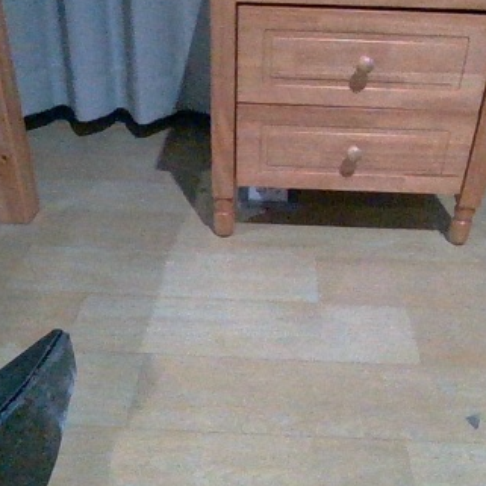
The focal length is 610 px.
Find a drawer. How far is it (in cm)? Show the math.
Position in the image: (323, 56)
Endpoints: (365, 104), (369, 9)
Size in pixels = sqrt((369 - 365)^2 + (104 - 9)^2) = 95 px
Real size ≈ 13.5 cm
Distance from the camera = focal length * real size / size in pixels = 610 * 13.5 / 95 = 86.7 cm
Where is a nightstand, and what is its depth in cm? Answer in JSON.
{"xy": [370, 29], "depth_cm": 84.8}
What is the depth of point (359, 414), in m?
0.723
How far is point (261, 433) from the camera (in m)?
0.693
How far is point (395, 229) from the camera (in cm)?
110.3
